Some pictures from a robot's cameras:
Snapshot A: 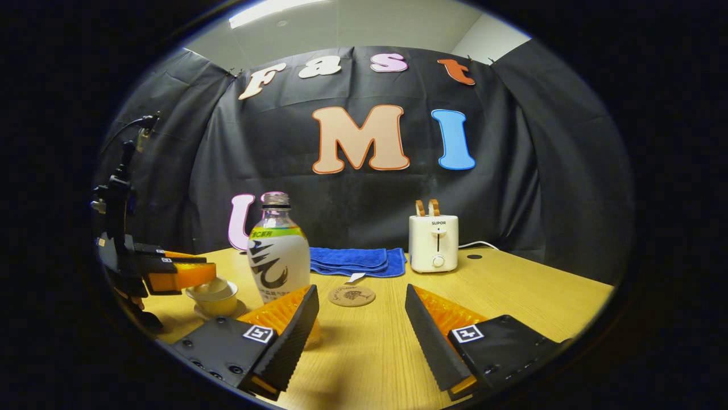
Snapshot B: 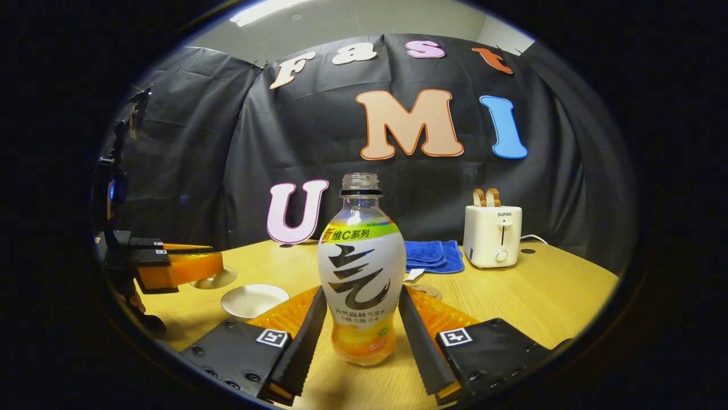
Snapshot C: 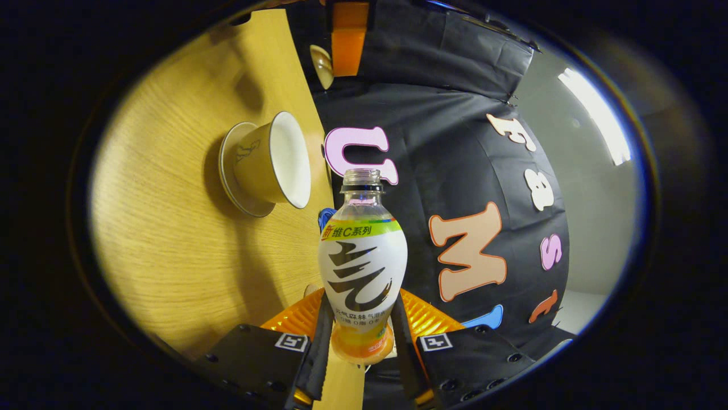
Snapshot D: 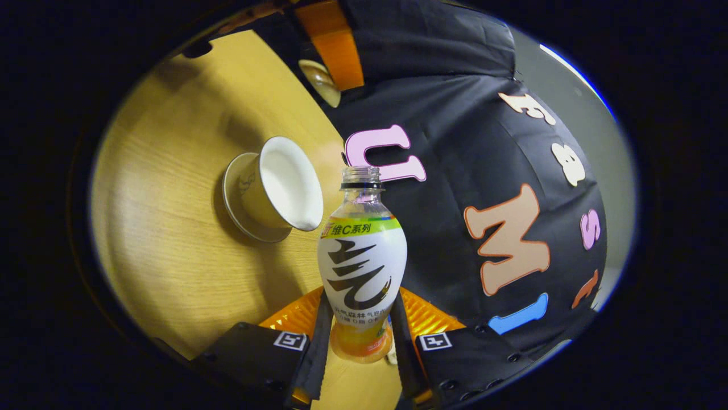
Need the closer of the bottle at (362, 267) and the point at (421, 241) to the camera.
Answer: Looks like the bottle at (362, 267).
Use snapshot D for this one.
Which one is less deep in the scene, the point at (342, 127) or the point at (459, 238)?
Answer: Going with the point at (459, 238).
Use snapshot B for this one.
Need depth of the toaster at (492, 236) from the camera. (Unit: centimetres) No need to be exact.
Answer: It's roughly 34 cm from the lens.
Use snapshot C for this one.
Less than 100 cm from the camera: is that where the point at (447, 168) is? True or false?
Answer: True
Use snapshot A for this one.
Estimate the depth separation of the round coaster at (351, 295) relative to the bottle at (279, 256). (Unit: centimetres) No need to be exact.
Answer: Approximately 22 cm.
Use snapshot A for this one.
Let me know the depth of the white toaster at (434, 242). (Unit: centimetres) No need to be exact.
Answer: 43 cm or so.
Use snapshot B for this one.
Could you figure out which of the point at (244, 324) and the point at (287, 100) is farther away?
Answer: It's the point at (287, 100).
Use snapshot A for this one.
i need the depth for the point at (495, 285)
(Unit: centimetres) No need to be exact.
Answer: The depth is 33 cm.
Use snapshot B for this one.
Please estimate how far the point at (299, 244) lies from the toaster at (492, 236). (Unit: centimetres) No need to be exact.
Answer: Roughly 68 cm.
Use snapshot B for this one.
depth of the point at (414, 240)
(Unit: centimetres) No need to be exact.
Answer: Around 72 cm.
